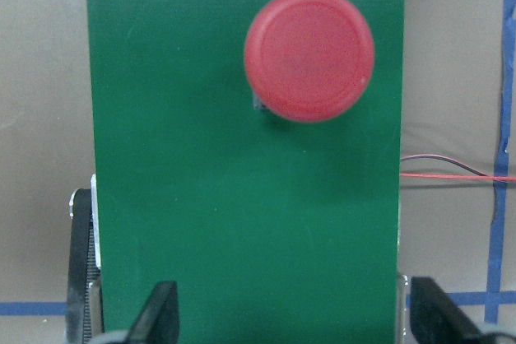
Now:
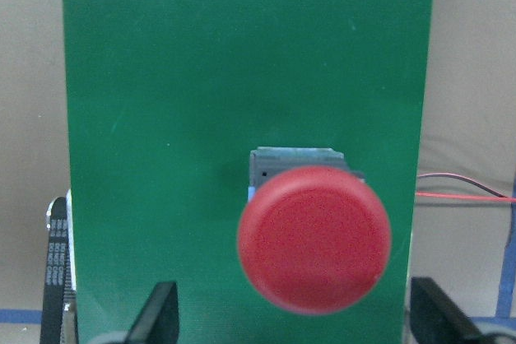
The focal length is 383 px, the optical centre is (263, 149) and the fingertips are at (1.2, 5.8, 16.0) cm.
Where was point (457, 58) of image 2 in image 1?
[433, 52]
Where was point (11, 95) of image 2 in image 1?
[32, 99]
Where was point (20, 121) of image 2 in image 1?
[41, 123]
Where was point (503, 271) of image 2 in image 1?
[490, 247]
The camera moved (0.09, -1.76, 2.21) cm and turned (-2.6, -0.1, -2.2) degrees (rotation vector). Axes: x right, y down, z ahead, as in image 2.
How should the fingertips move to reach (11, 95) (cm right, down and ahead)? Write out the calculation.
In image 1: (32, 99)
Lens distortion: small
With the camera's turn undone = (32, 99) rotated by (2.6, 0.1, 2.2) degrees = (34, 72)
Shift in x = 34 - 11 = 23 px
Pixels from centre = 34 - 263 = -229 px
Depth = (focal length · move right - pixels from centre · move ahead) / shift = (383 · 0.09 - (-229) · 2.21) / 23 = (34.47 - (-506.09)) / 23 = 540.56 / 23 = 23.5 cm
Right of the camera ≈ -15.6 cm
Down from the camera ≈ -3.4 cm
From the fingertips = (right, down, depth) - fingertips = (-15.6, -3.4, 23.5) - (1.2, 5.8, 16.0) = (-16.8, -9.2, 7.5) cm
Between the fingers? no
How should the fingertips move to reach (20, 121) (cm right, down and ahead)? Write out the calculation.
In image 1: (41, 123)
Lens distortion: small
With the camera's turn undone = (41, 123) rotated by (2.6, 0.1, 2.2) degrees = (42, 97)
Shift in y = 97 - 121 = -24 px
Pixels from centre = 97 - 149 = -52 px
Depth = (focal length · move down - pixels from centre · move ahead) / shift = (383 · (-1.76) - (-52) · 2.21) / (-24) = (-674.08 - (-114.92)) / (-24) = -559.16 / (-24) = 23.3 cm
Right of the camera = (x - centre x) · depth / focal length = (20 - 263) · 23.3 / 383 = -14.8 cm
Down from the camera = (y - centre y) · depth / focal length = (121 - 149) · 23.3 / 383 = -1.7 cm
From the fingertips = (right, down, depth) - fingertips = (-14.8, -1.7, 23.3) - (1.2, 5.8, 16.0) = (-16.0, -7.5, 7.3) cm
Between the fingers? no
